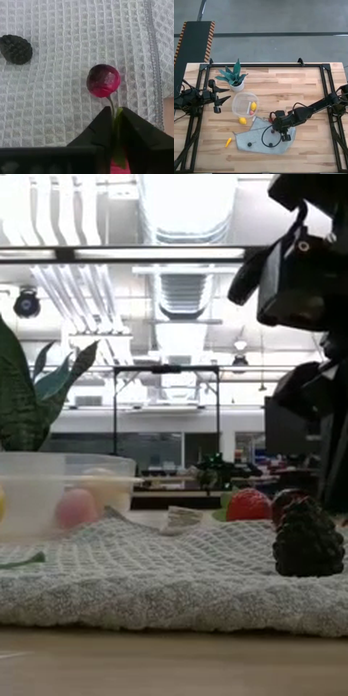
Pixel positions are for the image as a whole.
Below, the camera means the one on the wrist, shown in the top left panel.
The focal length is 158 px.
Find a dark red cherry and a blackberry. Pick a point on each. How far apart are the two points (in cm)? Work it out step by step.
Dark red cherry: pixel (103, 80), depth ≈ 10.4 cm
Blackberry: pixel (15, 49), depth ≈ 11.9 cm
Gap in the image plane ≈ 7.1 cm
Depth gap = 11.9 - 10.4 = 1.5 cm
Straight-line distance = √(gap in the image plane² + depth gap²) = √(7.1² + 1.5²) = 7.3 cm
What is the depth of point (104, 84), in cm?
10.4
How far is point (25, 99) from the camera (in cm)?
11.9
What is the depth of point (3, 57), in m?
0.130
